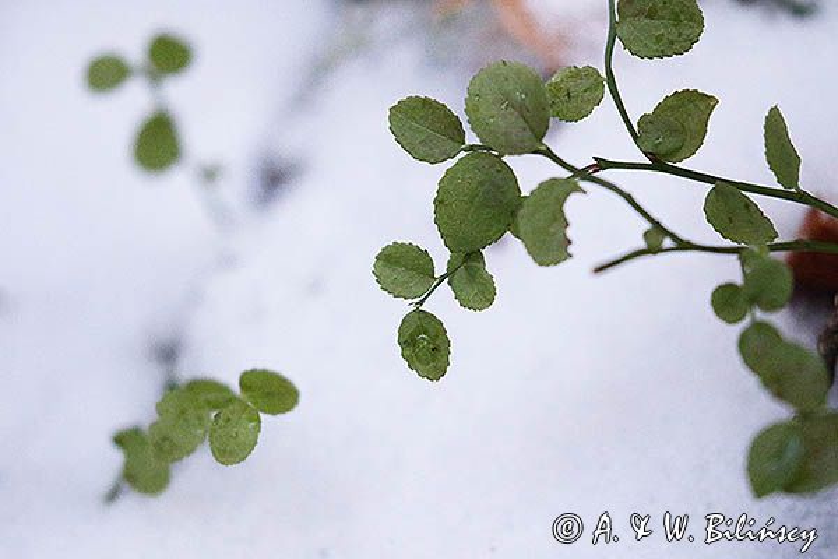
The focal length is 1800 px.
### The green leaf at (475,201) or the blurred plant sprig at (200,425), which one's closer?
green leaf

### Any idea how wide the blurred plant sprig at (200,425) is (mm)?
18

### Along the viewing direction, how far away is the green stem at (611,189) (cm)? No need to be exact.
28

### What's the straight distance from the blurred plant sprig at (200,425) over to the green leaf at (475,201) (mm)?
93

